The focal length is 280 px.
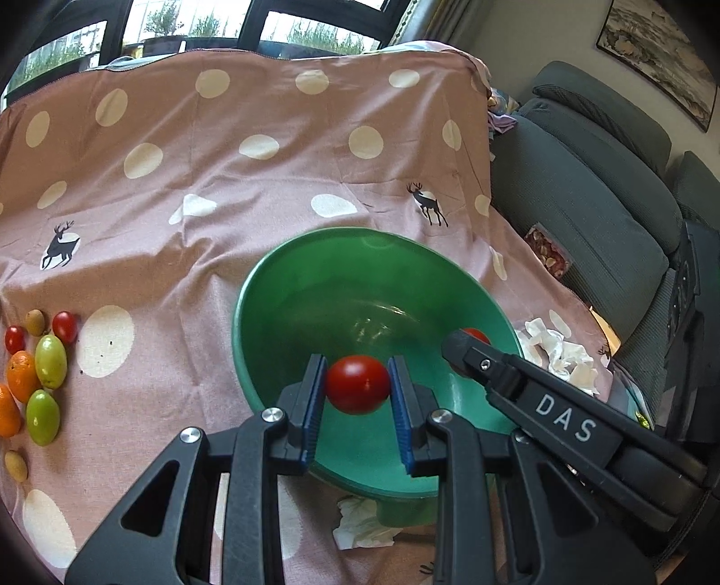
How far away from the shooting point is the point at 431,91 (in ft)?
1.431

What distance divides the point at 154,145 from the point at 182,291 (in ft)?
1.007

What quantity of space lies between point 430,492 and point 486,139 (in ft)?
2.150

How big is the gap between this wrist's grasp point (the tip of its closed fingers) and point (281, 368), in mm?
85

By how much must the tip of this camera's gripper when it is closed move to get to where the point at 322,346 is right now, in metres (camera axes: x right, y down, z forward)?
(-0.031, 0.007, 0.091)

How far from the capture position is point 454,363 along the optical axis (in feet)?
0.427

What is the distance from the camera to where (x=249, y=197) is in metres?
0.324

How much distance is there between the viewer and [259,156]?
37.4cm

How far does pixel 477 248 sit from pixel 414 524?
462mm

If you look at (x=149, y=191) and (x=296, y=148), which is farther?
(x=296, y=148)

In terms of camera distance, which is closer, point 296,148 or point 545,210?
point 296,148

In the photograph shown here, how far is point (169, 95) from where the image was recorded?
0.288 m

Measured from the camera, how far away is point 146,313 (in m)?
0.184

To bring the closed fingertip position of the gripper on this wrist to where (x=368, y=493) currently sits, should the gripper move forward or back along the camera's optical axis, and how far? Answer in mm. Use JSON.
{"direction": "back", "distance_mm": 37}

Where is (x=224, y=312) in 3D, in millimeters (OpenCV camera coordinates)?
(-99, 13, 183)

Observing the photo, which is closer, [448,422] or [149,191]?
[448,422]

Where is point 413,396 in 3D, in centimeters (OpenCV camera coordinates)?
(1.8, 3.4, 8.7)

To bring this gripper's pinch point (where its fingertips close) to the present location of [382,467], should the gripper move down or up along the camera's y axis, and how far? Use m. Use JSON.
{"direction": "down", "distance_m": 0.084}

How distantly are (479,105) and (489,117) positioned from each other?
12.1 cm

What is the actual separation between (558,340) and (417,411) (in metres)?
0.354

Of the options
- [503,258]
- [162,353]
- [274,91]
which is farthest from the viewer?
[503,258]

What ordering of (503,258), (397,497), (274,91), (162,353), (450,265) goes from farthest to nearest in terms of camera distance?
(503,258) → (274,91) → (450,265) → (162,353) → (397,497)

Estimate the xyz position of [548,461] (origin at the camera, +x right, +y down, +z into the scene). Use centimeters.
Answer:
(4.9, 4.4, 5.0)

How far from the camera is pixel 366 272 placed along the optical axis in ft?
0.816

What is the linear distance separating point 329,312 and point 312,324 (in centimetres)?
2.0

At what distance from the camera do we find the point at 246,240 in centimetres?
26.3

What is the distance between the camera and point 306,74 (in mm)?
405
